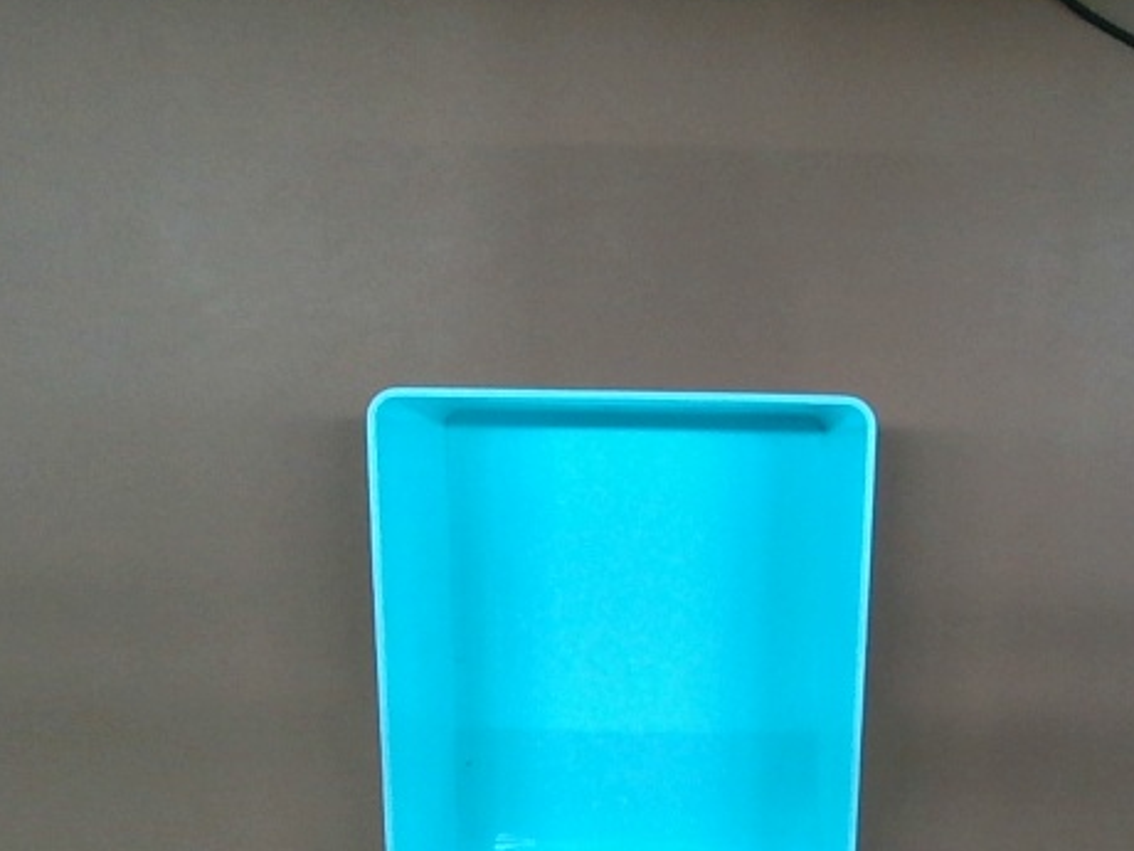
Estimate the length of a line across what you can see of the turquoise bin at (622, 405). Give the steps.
True size ~ 24.4 cm
Edge pixels: (381, 696), (864, 703)
Apparent size = sqrt((864 - 381)**2 + (703 - 696)**2) = 483 px
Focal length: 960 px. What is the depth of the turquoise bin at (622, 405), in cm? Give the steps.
Depth = focal length * true size / apparent size = 960 * 24.4 / 483 = 48.5 cm
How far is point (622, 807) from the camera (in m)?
0.58
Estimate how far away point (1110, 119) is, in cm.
52.8
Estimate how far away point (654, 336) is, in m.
0.54
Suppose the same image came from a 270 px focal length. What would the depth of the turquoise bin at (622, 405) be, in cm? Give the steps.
Depth = focal length * true size / apparent size = 270 * 24.4 / 483 = 13.6 cm
